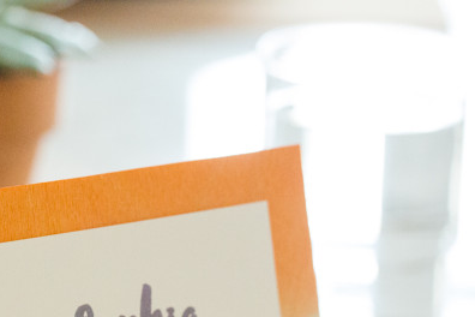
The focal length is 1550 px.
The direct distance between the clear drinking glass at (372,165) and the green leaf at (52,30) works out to 17.2cm.
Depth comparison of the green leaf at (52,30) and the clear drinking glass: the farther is the green leaf.
